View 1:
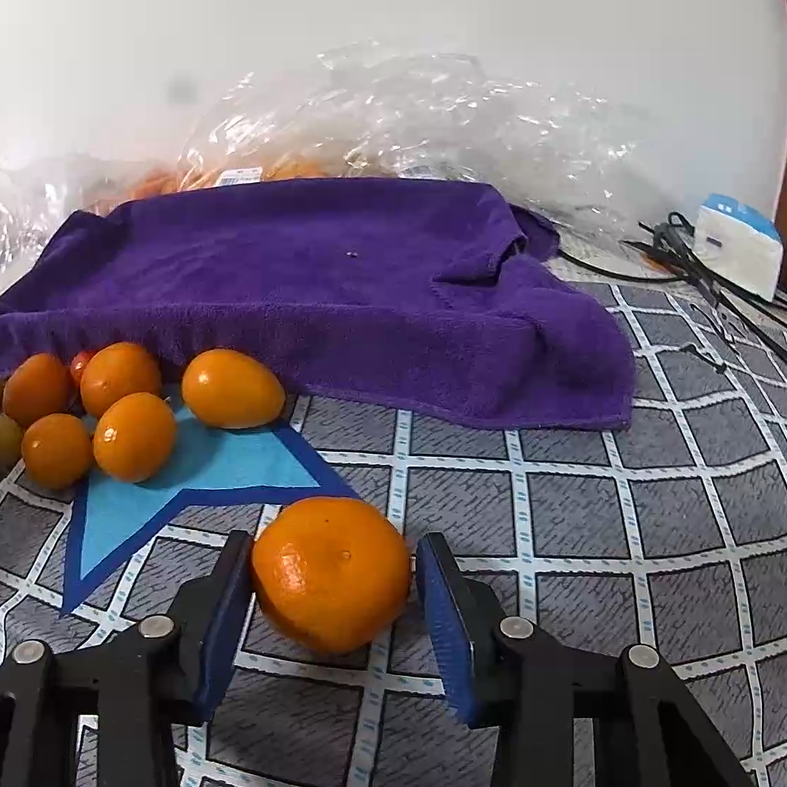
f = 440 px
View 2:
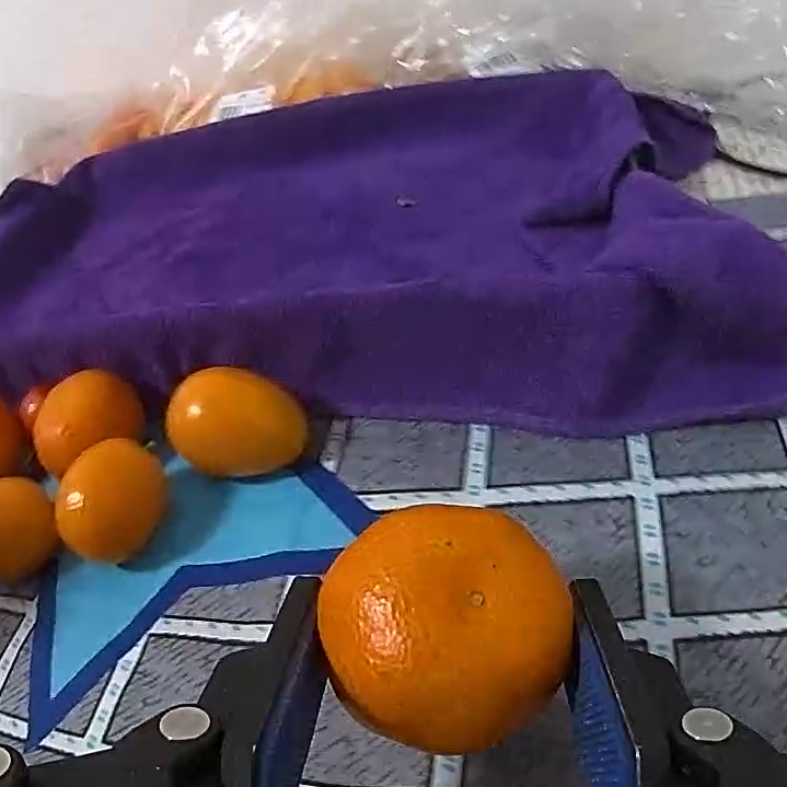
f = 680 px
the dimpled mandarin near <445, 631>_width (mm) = 40
